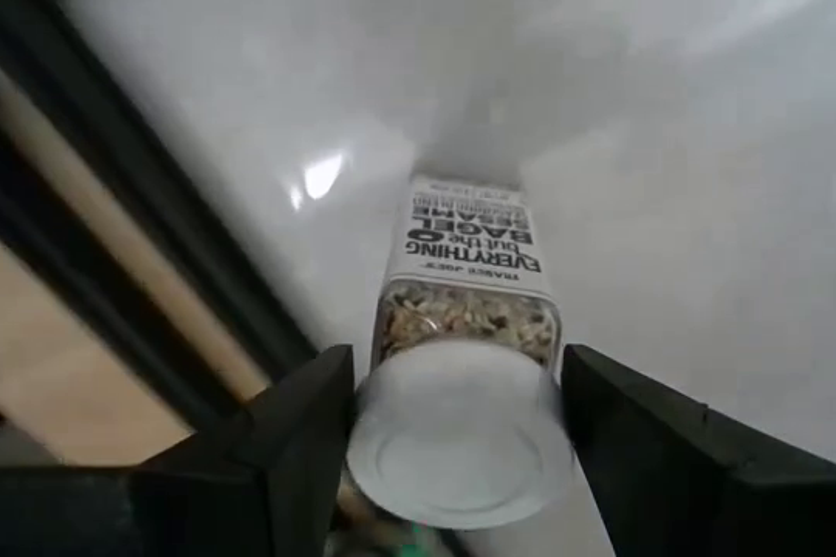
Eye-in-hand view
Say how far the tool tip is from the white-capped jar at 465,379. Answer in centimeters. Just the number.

2

